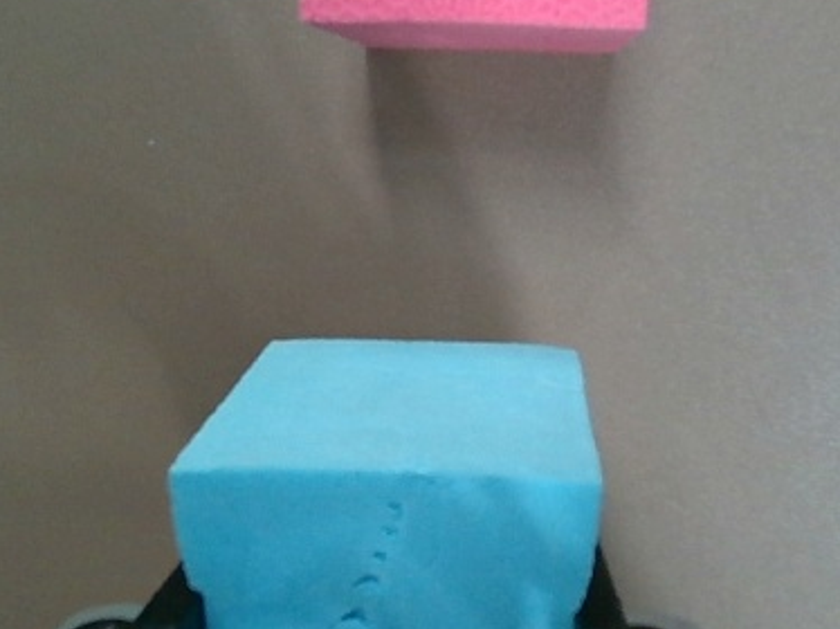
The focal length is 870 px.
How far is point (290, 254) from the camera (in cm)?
21.8
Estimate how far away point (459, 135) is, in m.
0.21
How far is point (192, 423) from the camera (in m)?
0.23
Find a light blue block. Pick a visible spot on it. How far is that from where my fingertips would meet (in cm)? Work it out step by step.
Where the fingertips would meet: at (401, 592), depth ≈ 16.4 cm
Light blue block: at (387, 499), depth ≈ 11.9 cm
Forward = object depth - fingertip depth = 11.9 - 16.4 = -4.5 cm
Right of the fingertips ≈ 0.1 cm
Down from the fingertips ≈ -3.0 cm
Total distance = √(forward² + right² + down²) = √((-4.5)² + 0.1² + (-3.0)²) = 5.4 cm
